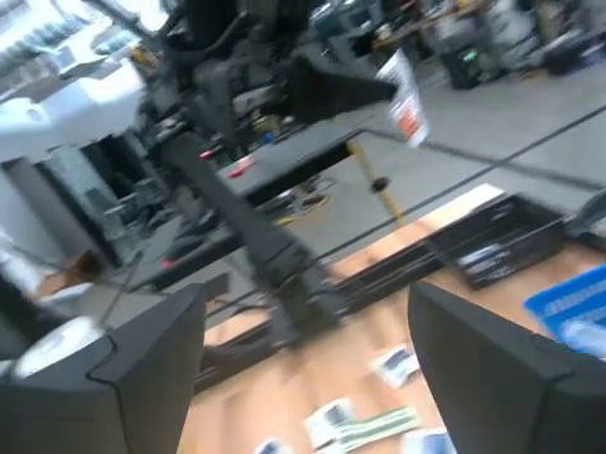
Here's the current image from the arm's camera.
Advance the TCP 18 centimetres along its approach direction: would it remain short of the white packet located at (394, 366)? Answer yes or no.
yes

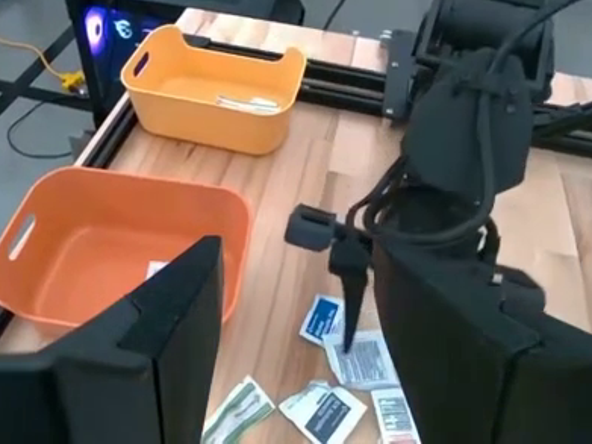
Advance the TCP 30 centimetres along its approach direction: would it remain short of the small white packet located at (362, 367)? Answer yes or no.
no

